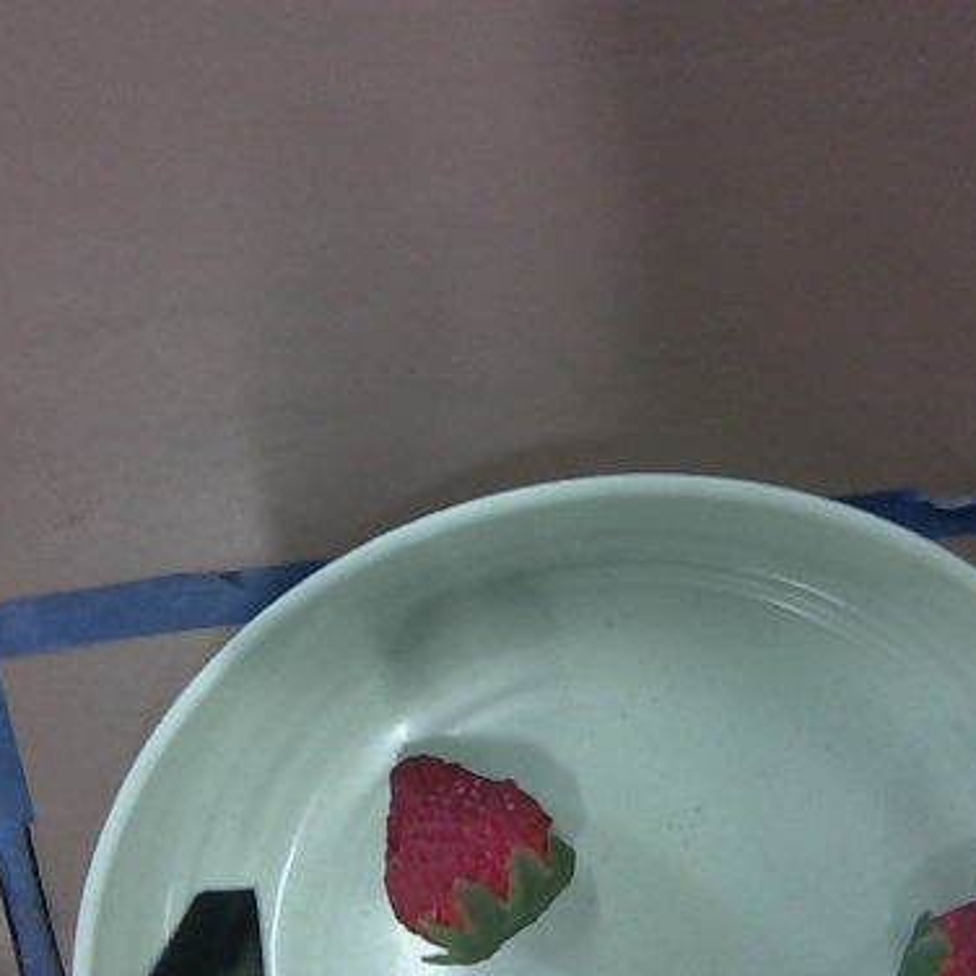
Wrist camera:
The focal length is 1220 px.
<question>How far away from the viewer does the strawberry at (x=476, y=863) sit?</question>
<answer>It's about 19.8 cm away.</answer>
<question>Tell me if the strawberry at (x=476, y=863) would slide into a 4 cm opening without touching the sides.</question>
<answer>yes</answer>
